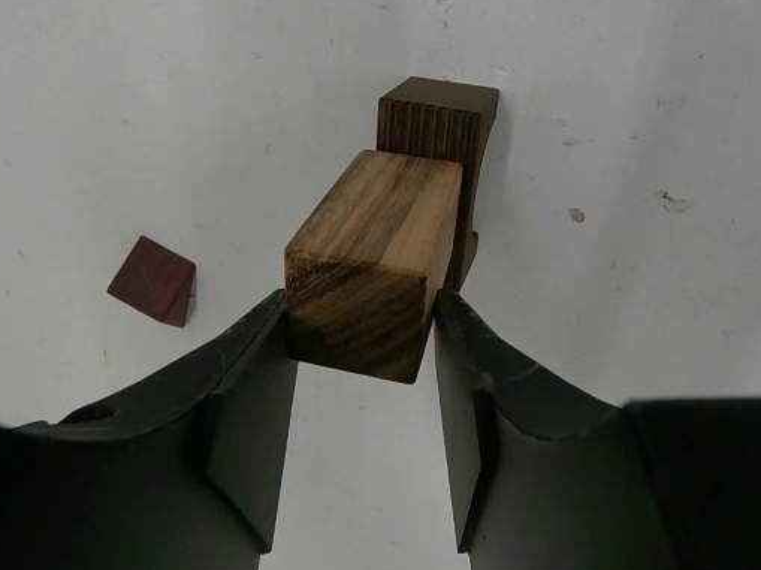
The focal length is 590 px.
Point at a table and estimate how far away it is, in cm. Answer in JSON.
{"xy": [84, 21], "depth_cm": 21.7}
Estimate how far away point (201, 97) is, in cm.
21.5
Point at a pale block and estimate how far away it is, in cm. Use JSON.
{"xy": [365, 253], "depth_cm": 11.9}
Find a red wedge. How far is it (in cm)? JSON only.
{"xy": [151, 279], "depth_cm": 25.6}
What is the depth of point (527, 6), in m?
0.17
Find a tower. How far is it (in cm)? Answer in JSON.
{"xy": [435, 118], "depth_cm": 15.9}
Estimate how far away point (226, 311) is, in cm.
26.3
